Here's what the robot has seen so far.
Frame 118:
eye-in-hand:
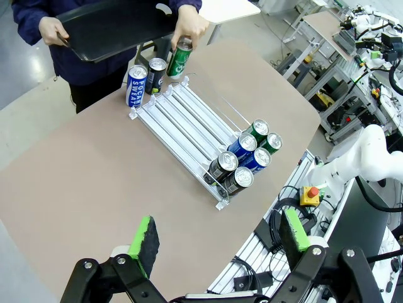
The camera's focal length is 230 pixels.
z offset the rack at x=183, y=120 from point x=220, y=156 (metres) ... 0.15
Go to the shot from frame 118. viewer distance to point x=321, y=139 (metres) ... 2.33
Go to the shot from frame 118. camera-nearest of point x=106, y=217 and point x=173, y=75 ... point x=106, y=217
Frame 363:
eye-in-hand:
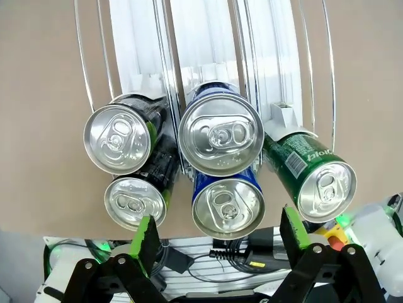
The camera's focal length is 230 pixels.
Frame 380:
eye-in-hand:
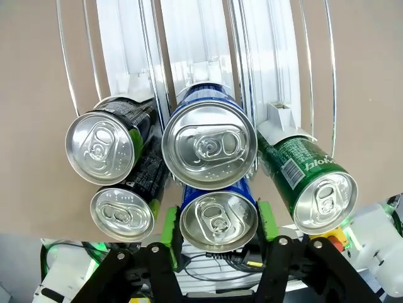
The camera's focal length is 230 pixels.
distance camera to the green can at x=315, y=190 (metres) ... 0.13
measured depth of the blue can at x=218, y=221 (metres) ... 0.14
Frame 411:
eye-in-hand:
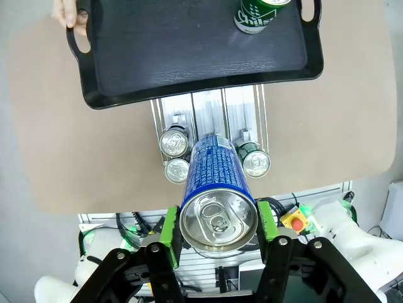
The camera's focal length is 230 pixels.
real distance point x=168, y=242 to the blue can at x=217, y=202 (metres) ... 0.04
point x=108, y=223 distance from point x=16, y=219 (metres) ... 1.85
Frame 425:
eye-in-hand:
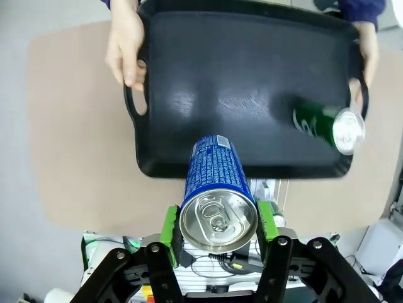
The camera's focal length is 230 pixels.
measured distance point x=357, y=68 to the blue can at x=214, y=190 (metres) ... 0.37
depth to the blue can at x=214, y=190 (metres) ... 0.14
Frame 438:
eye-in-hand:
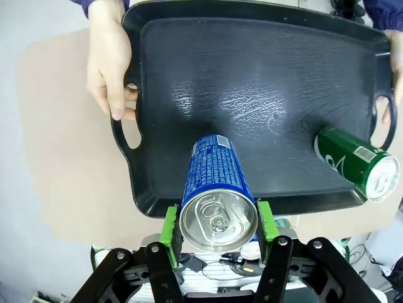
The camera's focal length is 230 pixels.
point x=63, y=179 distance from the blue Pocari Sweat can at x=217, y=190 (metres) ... 0.56
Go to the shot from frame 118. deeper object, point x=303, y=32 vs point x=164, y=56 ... point x=303, y=32
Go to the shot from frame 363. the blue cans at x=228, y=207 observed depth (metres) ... 0.15
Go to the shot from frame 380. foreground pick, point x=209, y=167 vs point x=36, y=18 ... point x=209, y=167
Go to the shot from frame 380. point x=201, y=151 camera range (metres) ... 0.12
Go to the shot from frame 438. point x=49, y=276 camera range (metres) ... 2.05
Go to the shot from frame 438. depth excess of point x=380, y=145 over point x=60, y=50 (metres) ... 0.07
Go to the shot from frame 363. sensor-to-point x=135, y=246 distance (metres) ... 0.12
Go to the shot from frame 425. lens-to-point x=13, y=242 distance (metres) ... 1.78
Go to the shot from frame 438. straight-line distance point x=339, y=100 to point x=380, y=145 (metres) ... 0.37
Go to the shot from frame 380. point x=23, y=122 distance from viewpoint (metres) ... 0.26
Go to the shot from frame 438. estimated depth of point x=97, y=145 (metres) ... 0.51
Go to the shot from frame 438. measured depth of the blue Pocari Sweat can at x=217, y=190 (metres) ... 0.14
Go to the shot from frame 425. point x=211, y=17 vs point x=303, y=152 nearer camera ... point x=211, y=17
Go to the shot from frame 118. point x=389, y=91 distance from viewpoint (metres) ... 1.73
